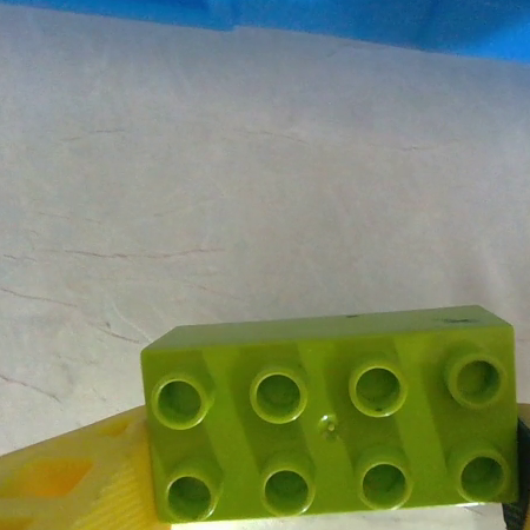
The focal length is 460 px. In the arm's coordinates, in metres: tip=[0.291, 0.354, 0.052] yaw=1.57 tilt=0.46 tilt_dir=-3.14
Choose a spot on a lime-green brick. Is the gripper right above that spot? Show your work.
Lime-green brick: pixel (331, 426)
Spot straight below the gripper: (338, 431)
Offset right in the picture: about -0.001 m
Offset up in the picture: about 0.006 m
Picture right, in the arm's axes = (cos(yaw), sin(yaw)) = (cos(1.57), sin(1.57)) = (0.001, 1.000)
Picture up, in the arm's axes = (-sin(yaw), cos(yaw)) = (-1.000, 0.001)
Move = offset right * picture right + offset up * picture up = -0.001 * (0.001, 1.000) + 0.006 * (-1.000, 0.001) = (-0.006, -0.001) m
New position = tip + move = (0.291, 0.354) + (-0.006, -0.001) = (0.285, 0.353) m
Length of the move = sqrt((-0.006)^2 + (-0.001)^2) = 0.006 m
Lined up (within 0.02 m)? 0.006 < 0.02, so yes
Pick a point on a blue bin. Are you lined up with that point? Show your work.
Blue bin: pixel (431, 20)
Spot straight below the gripper: (338, 431)
Offset right in the picture: about 0.023 m
Offset up in the picture: about 0.088 m
Picture right, in the arm's axes = (cos(yaw), sin(yaw)) = (cos(1.57), sin(1.57)) = (0.001, 1.000)
Picture up, in the arm's axes = (-sin(yaw), cos(yaw)) = (-1.000, 0.001)
Move = offset right * picture right + offset up * picture up = 0.023 * (0.001, 1.000) + 0.088 * (-1.000, 0.001) = (-0.088, 0.023) m
New position = tip + move = (0.291, 0.354) + (-0.088, 0.023) = (0.203, 0.377) m
Length of the move = sqrt((-0.088)^2 + 0.023^2) = 0.091 m
Lined up (within 0.02 m)? 0.091 >= 0.02, so no
